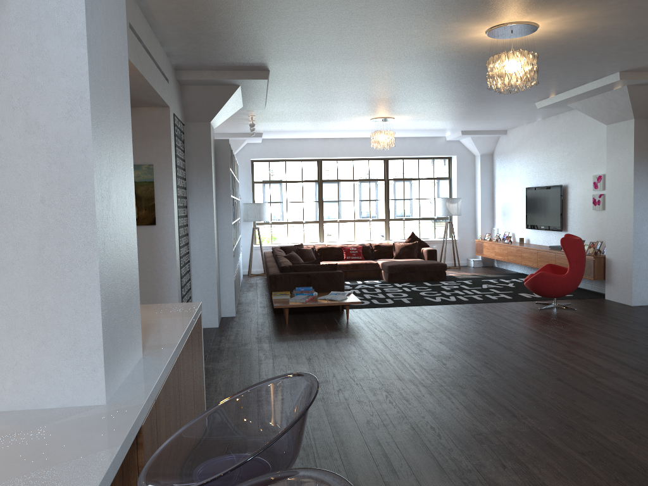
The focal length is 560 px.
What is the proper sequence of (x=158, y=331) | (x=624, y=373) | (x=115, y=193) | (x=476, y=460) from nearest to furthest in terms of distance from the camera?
(x=115, y=193) → (x=158, y=331) → (x=476, y=460) → (x=624, y=373)

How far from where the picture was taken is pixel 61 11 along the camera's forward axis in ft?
5.69

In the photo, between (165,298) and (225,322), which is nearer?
(165,298)

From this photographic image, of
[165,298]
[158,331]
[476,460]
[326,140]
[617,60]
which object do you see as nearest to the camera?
[158,331]

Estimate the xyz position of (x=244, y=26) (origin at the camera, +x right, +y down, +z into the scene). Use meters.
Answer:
(-0.66, -1.80, 4.68)

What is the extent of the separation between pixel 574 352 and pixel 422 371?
163 cm

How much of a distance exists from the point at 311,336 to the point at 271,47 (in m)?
3.14

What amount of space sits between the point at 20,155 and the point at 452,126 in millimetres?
10225

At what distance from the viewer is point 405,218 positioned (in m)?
13.2

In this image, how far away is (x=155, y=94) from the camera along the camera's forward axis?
494 centimetres

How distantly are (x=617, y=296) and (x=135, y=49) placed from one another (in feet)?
23.5

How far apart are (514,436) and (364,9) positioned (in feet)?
10.7

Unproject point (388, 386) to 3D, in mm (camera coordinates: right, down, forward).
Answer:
(528, 1172, 4569)

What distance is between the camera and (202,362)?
373cm

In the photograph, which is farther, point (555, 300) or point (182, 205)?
point (555, 300)

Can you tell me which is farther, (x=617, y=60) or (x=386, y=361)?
(x=617, y=60)

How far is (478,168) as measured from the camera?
42.1 ft

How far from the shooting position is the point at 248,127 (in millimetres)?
10568

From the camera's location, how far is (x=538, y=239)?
35.5 feet

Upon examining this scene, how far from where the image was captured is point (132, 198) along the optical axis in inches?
91.7

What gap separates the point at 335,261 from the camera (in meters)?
11.4

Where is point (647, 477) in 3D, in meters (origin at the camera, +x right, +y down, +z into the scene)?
(1.72, 1.25, 2.98)

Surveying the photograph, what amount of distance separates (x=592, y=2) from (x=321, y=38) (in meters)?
2.22
